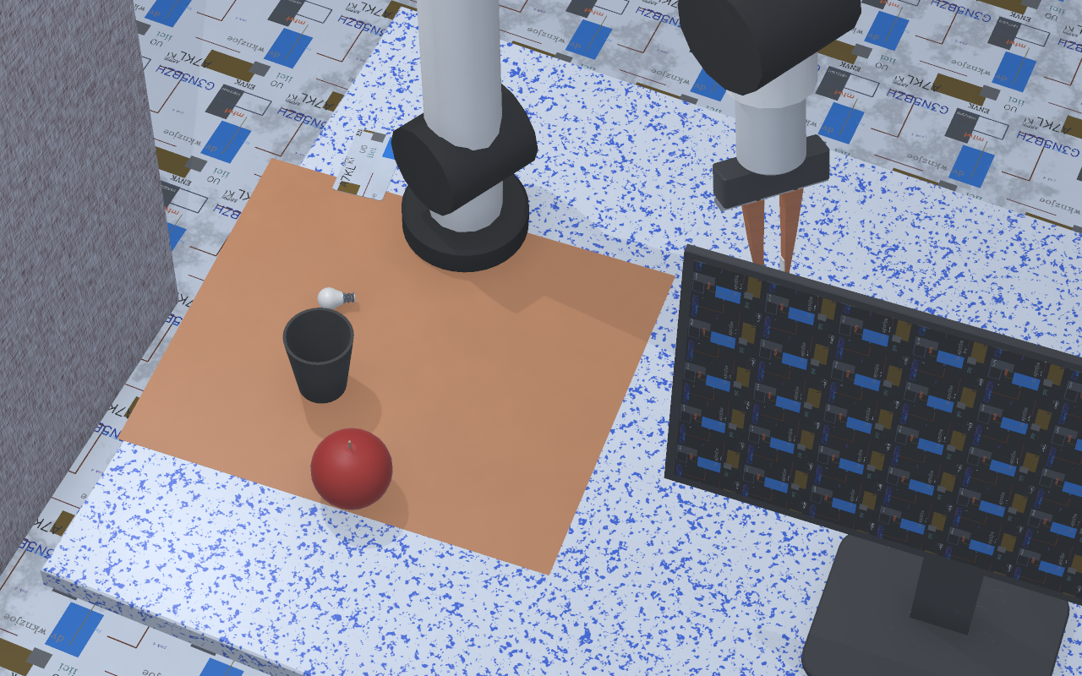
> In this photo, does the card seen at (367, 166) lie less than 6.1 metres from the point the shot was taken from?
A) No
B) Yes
B) Yes
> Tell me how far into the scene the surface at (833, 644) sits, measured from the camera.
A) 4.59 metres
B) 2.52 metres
B) 2.52 metres
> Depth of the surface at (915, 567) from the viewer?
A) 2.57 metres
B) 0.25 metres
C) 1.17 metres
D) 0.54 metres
A) 2.57 metres
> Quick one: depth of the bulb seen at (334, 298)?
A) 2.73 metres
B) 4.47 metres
A) 2.73 metres
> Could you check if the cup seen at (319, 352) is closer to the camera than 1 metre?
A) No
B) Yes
A) No
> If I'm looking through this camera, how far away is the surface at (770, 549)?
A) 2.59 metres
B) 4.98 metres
A) 2.59 metres
